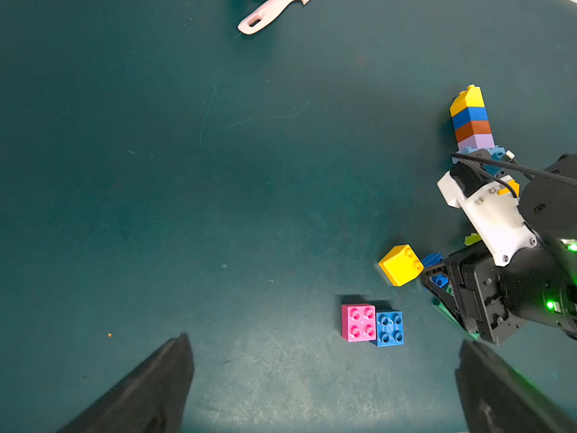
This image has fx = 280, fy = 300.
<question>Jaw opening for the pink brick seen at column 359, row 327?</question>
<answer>~3.6 centimetres</answer>
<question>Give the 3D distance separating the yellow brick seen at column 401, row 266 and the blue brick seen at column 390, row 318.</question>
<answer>~5.5 centimetres</answer>
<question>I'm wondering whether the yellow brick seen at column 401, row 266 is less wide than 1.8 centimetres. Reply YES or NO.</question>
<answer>NO</answer>
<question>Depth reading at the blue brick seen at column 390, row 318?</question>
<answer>~30.9 centimetres</answer>
